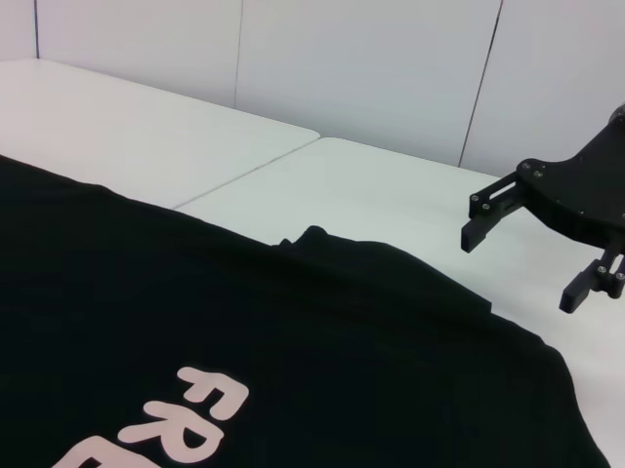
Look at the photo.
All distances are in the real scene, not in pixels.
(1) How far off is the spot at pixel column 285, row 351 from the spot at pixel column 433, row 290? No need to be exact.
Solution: around 14 centimetres
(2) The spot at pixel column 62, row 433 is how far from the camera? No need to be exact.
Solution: around 30 centimetres
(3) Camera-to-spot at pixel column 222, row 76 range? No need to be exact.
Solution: around 91 centimetres
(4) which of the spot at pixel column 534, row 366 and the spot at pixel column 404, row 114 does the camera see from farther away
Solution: the spot at pixel column 404, row 114
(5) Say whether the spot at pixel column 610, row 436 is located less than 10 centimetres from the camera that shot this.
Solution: no
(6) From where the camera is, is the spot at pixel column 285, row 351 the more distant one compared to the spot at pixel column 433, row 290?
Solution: no
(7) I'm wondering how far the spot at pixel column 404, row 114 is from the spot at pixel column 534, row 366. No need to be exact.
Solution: around 50 centimetres
